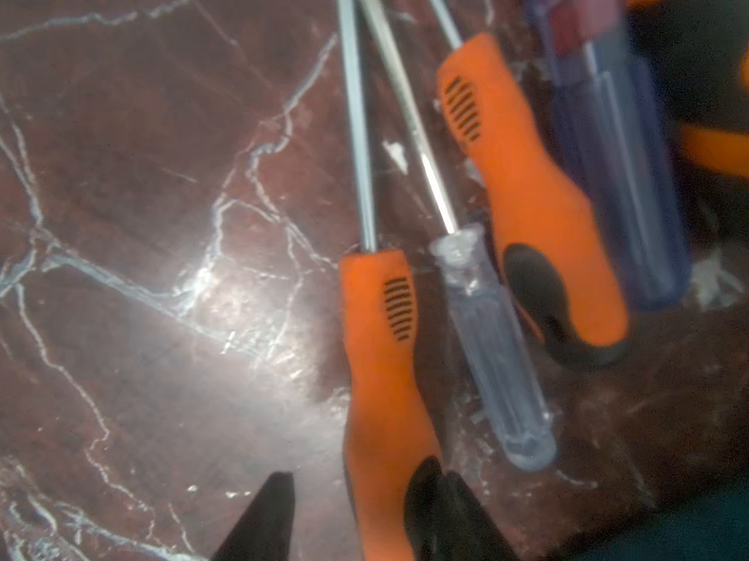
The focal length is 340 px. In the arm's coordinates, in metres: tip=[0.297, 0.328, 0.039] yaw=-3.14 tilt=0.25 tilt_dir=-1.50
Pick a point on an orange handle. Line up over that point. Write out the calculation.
Orange handle: at (552, 257)
Going straight down, the gripper lands at: (364, 489)
Error right in the image ≈ 0.045 m
Error up in the image ≈ 0.062 m
Image right, in the arm's axes = (cos(yaw), sin(yaw)) = (cos(-3.14), sin(-3.14)) = (-1.000, -0.002)
Image up, in the arm's axes = (-sin(yaw), cos(yaw)) = (0.002, -1.000)
Move = error right × image right + error up × image up = 0.045 × (-1.000, -0.002) + 0.062 × (0.002, -1.000) = (-0.045, -0.062) m
Target = tip + move = (0.297, 0.328) + (-0.045, -0.062) = (0.252, 0.266) m
Distance to move = √((-0.045)² + (-0.062)²) = 0.077 m
Already lined up (within 0.02 m)? 0.077 ≥ 0.02, so no
